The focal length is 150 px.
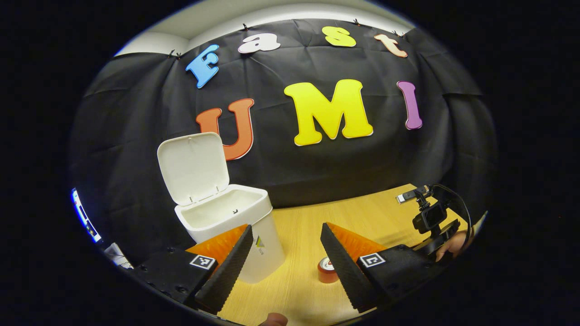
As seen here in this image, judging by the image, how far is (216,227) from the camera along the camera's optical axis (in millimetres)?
195

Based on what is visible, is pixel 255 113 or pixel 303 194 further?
pixel 303 194

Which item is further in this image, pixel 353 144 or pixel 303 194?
pixel 303 194

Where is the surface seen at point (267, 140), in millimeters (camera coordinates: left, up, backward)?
(86, 123, -569)

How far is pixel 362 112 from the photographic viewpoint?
1.609ft

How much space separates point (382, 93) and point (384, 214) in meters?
0.595

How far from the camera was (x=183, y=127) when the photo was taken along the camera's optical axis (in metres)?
0.589

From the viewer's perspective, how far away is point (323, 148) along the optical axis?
551 millimetres

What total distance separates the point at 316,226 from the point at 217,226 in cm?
42.9

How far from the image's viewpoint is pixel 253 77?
0.535 meters

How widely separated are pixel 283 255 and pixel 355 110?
2.074ft

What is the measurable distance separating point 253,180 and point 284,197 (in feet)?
0.553

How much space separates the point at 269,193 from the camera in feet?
2.081

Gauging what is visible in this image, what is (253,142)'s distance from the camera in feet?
1.898

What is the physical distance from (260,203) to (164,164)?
0.842ft

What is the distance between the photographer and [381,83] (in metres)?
0.451

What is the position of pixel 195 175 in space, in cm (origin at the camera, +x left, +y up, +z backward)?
(24.3, -2.6, -32.3)

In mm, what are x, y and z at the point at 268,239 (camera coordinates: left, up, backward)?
(47, -187, -290)

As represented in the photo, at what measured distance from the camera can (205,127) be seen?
587mm

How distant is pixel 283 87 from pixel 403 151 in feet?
2.098

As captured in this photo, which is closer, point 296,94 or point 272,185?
point 296,94
